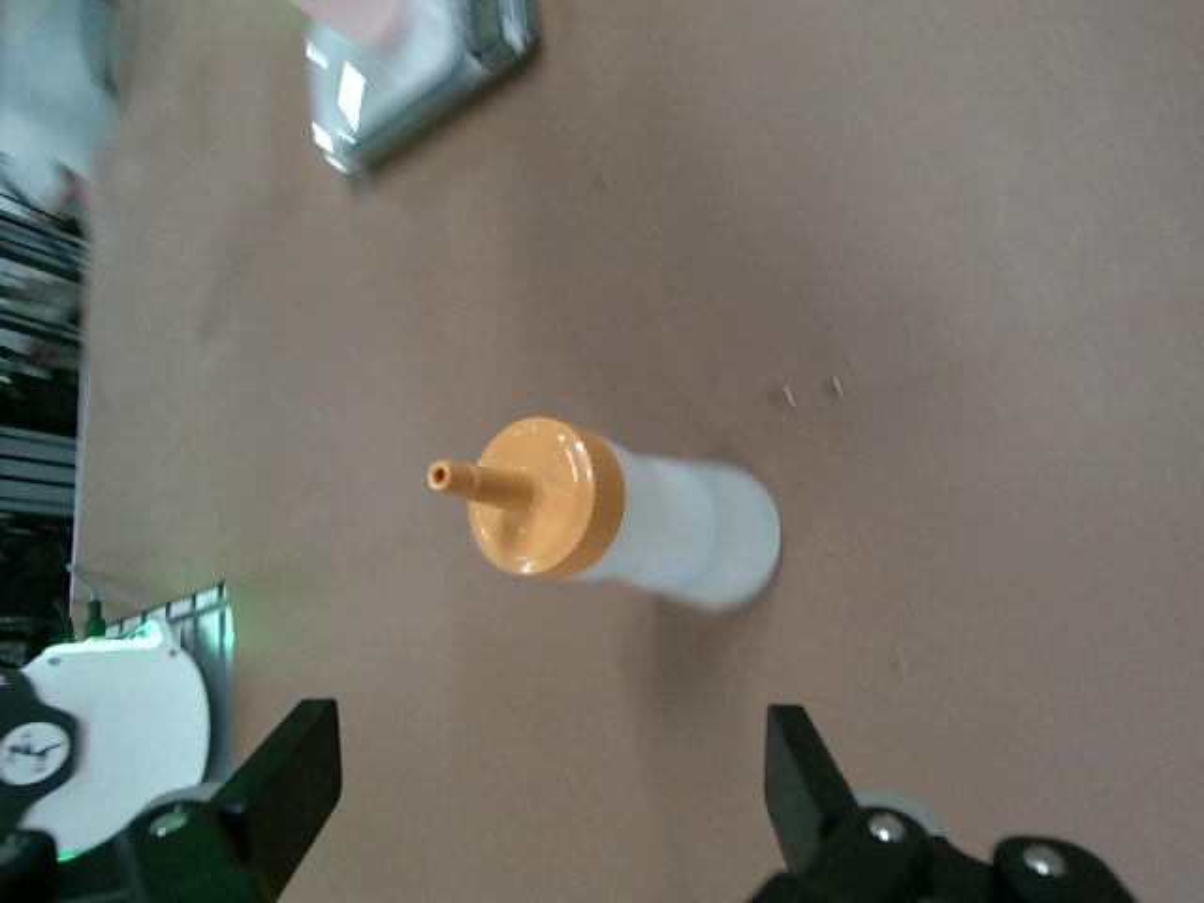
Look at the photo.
where is the orange nozzle at column 495, row 488 relative to the ribbed glossy orange cap at column 546, row 493 in camera left/right, up/down, forward/back terms? [millimetres] Answer: left by 16 mm / up by 2 mm / back by 5 mm
Is the ribbed glossy orange cap at column 546, row 493 slimmer than 30 mm? Write 1 for yes and 0 for no. Answer: 0
